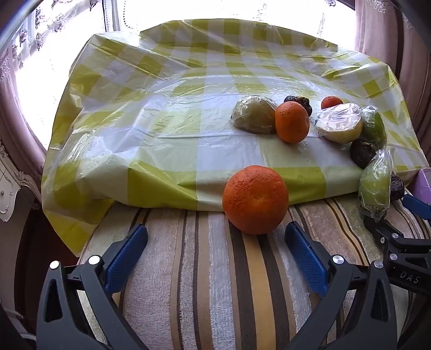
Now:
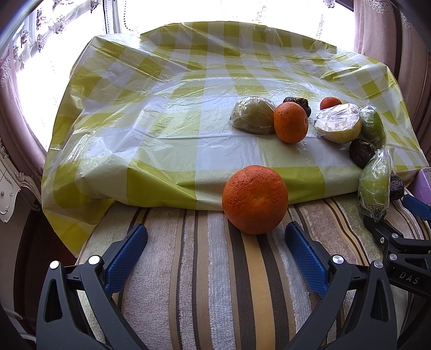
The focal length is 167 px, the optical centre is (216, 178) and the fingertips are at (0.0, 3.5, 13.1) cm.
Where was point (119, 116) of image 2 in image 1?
[119, 115]
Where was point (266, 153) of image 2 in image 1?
[267, 153]
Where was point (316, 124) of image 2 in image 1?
[317, 123]
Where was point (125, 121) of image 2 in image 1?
[125, 120]
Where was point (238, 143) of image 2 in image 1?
[239, 142]
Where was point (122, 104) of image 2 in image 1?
[121, 103]
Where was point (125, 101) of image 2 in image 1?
[124, 99]
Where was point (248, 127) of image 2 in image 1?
[249, 126]
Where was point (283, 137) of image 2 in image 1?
[284, 137]
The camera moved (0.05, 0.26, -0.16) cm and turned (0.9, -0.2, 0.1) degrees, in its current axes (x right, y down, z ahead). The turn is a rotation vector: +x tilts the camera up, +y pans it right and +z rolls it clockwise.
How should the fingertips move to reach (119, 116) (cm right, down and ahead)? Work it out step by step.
Match in image 1: (119, 115)
Lens distortion: too large to triangulate
Depth ≈ 18.5 cm
Right of the camera ≈ -13.1 cm
Down from the camera ≈ -8.4 cm
Offset = (right, down, depth) - fingertips = (-13.1, -8.4, 18.5) - (0.0, 3.5, 13.1) = (-13.1, -11.9, 5.4) cm
Between the fingers? no
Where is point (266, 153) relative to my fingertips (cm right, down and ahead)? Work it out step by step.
Match in image 1: (267, 153)
Lens distortion: small
Without the rotation = (267, 153) rotated by (-0.9, 0.2, -0.1) degrees = (267, 156)
Parallax in y = 156 - 153 = 3 px, too small to triangulate
Depth ≈ 14.8 cm
Right of the camera ≈ 4.6 cm
Down from the camera ≈ -2.3 cm
Offset = (right, down, depth) - fingertips = (4.6, -2.3, 14.8) - (0.0, 3.5, 13.1) = (4.6, -5.8, 1.7) cm
Between the fingers? no
